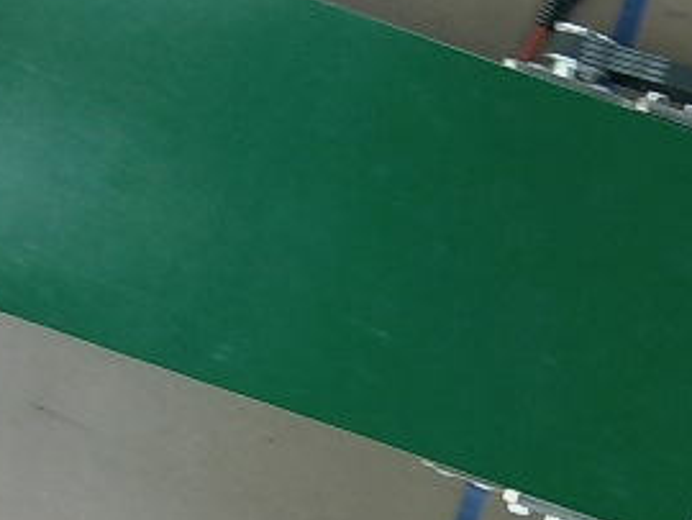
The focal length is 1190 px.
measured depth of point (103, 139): 18.2 inches.
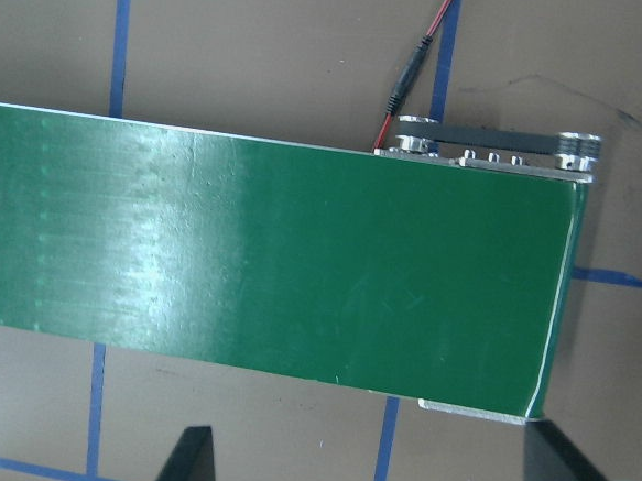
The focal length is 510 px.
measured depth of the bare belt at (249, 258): 13.0 inches.
